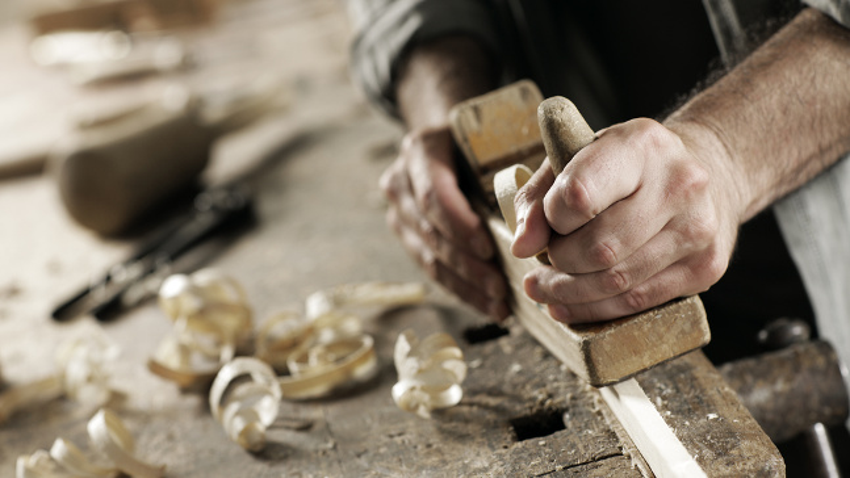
| the curled wood shaving at (329, 338) range from camera | 70.3 cm |
